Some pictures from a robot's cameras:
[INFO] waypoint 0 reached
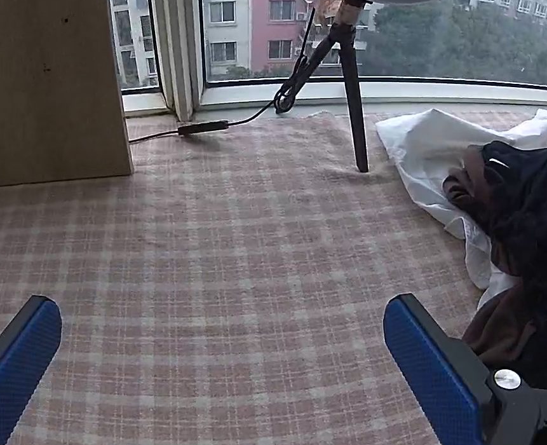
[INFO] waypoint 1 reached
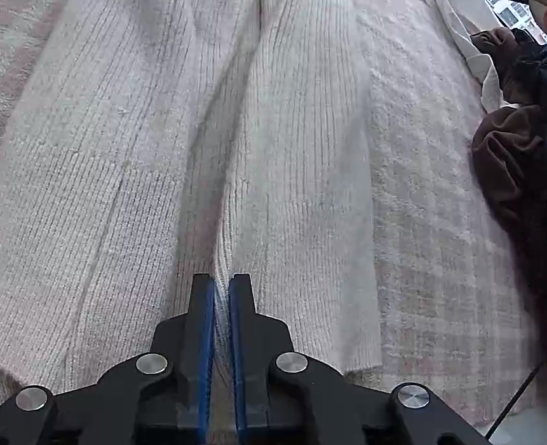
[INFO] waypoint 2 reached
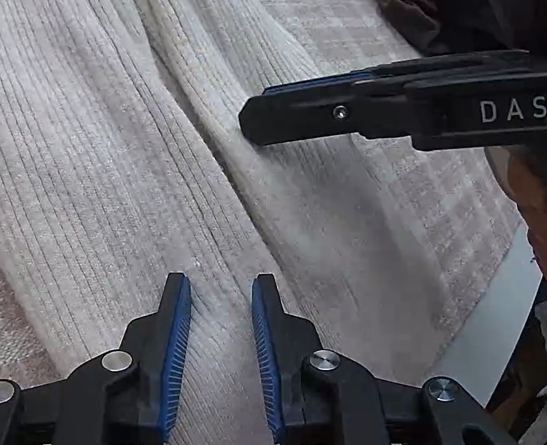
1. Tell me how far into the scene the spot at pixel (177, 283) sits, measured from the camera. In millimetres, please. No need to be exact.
about 116 millimetres
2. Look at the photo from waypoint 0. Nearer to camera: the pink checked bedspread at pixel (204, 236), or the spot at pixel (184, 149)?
the pink checked bedspread at pixel (204, 236)
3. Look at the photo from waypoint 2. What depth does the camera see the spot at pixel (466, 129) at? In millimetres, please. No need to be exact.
about 115 millimetres
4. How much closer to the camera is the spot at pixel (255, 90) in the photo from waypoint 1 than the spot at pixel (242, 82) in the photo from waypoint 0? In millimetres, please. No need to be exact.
423 millimetres
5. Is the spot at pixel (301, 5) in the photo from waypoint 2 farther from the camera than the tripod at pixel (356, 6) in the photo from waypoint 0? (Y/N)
N
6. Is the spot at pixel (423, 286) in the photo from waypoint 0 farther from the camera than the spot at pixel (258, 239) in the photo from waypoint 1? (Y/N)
Y
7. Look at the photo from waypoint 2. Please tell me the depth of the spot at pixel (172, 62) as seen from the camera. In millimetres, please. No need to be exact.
about 154 millimetres
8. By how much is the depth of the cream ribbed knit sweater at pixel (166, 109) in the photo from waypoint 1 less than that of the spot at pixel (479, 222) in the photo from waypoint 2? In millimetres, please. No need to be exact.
143 millimetres
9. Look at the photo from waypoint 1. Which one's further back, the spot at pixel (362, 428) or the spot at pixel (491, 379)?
the spot at pixel (491, 379)
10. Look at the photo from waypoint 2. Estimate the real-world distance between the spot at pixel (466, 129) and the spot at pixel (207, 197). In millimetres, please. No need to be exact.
about 92 millimetres
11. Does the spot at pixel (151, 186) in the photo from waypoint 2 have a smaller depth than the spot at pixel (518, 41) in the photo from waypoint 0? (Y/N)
Y
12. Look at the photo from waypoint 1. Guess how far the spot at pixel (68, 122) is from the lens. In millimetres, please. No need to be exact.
about 121 millimetres
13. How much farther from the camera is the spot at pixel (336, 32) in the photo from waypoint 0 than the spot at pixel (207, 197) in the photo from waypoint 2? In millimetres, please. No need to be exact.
287 millimetres
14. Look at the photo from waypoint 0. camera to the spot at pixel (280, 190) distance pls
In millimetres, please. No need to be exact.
about 469 millimetres
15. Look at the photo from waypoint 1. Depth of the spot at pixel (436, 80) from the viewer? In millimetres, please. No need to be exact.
about 376 millimetres
